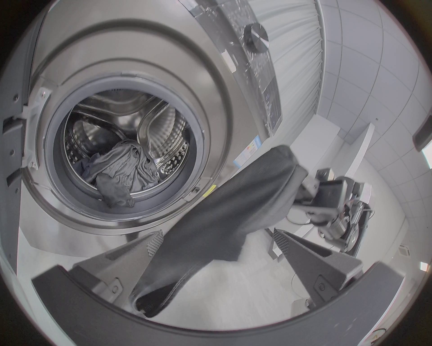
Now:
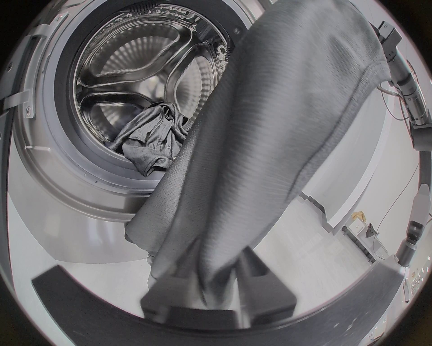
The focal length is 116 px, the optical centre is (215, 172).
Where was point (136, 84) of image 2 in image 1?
[114, 117]
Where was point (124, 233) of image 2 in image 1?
[89, 238]
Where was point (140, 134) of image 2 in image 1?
[111, 171]
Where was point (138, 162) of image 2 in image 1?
[106, 198]
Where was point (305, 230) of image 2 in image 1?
[248, 255]
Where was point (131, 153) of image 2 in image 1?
[102, 190]
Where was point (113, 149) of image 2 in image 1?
[89, 182]
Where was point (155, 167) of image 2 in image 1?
[117, 203]
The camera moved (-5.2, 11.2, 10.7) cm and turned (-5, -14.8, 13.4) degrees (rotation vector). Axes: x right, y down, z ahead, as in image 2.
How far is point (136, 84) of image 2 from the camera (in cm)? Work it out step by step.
Match in image 1: (114, 117)
Lens distortion: too large to triangulate
Estimated depth ~ 25.2 cm
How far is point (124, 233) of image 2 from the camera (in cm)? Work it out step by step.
Match in image 1: (89, 238)
Lens distortion: too large to triangulate
Estimated depth ~ 18.5 cm
